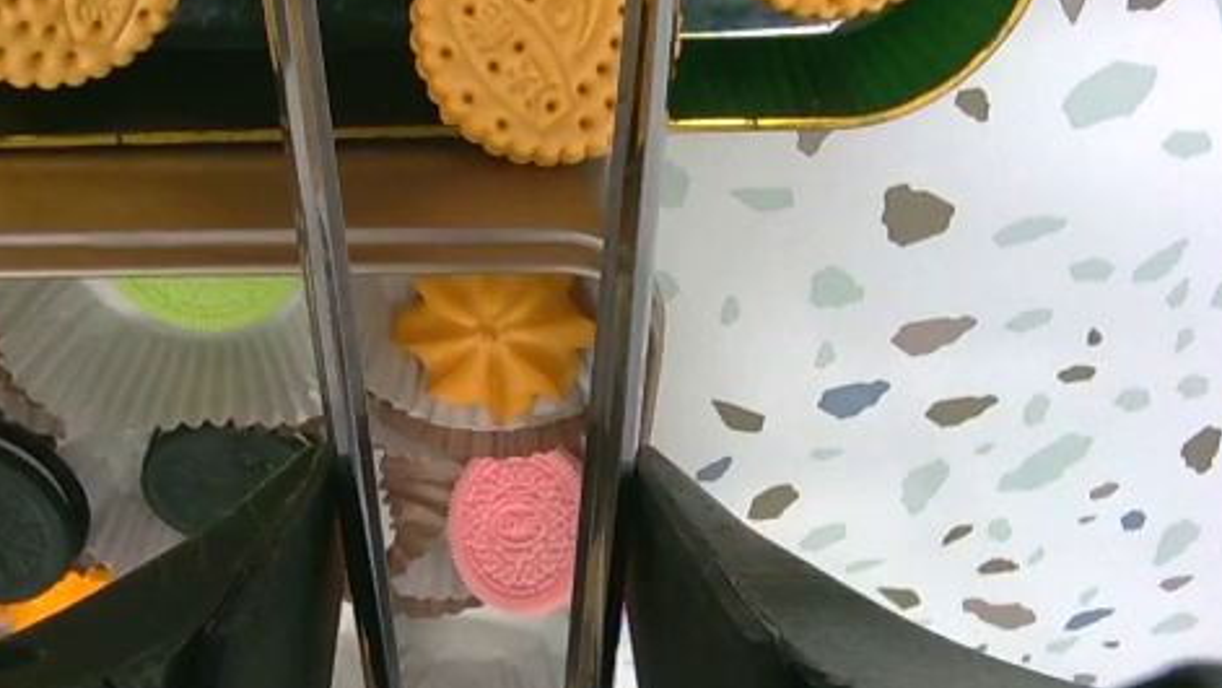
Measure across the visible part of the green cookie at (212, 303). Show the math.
True span ≈ 3.5 cm
Edges: (131, 303), (289, 303)
Span in the image = 289 - 131 = 158 px
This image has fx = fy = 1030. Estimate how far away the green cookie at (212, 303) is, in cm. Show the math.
Distance from the camera = focal length × true span / span in the image = 1030 × 3.5 / 158 = 22.8 cm
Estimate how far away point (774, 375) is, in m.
0.266
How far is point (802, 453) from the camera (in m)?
0.285
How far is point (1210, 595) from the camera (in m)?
0.341
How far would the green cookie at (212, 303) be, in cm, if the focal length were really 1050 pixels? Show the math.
Distance from the camera = focal length × true span / span in the image = 1050 × 3.5 / 158 = 23.3 cm
